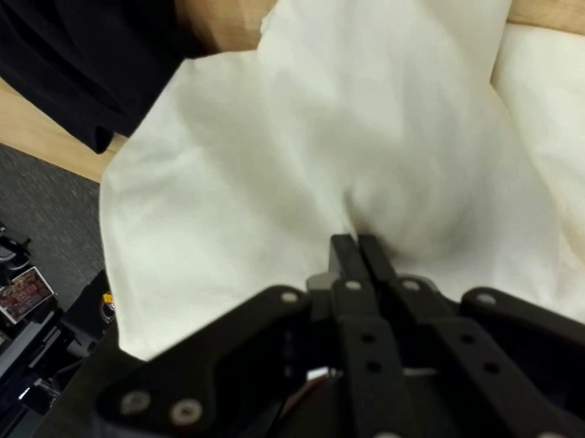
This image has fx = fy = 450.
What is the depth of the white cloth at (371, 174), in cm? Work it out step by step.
True size ≈ 18.2 cm
Opposite edges: (102, 183), (535, 169)
Apparent size = √((535 − 102)² + (183 − 169)²) = 433 px
Depth = focal length × true size ÷ apparent size = 450 × 18.2 ÷ 433 = 18.9 cm
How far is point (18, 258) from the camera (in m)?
4.872
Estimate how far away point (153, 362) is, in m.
0.093
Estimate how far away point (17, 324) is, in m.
5.281
